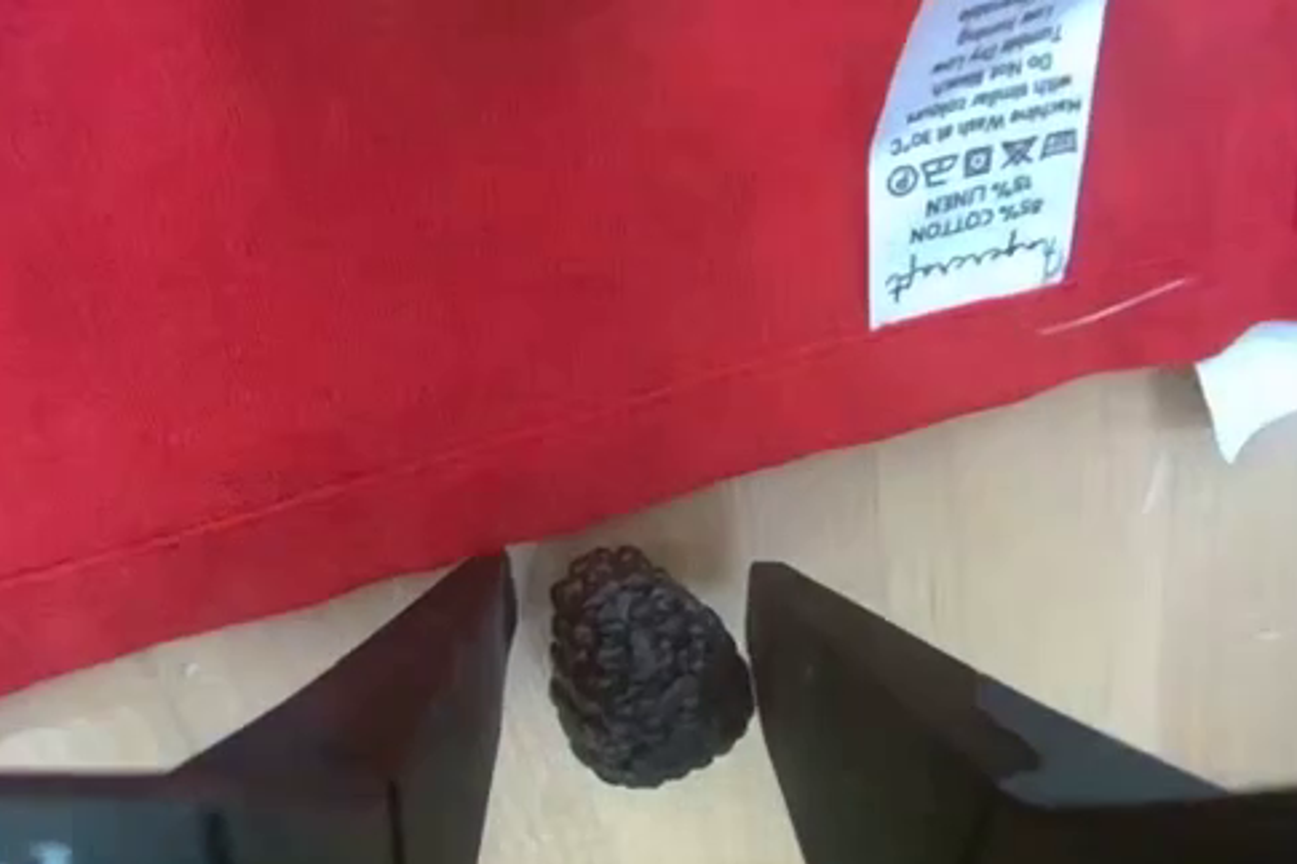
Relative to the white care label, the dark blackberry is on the left in the image.
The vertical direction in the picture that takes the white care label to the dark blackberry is down.
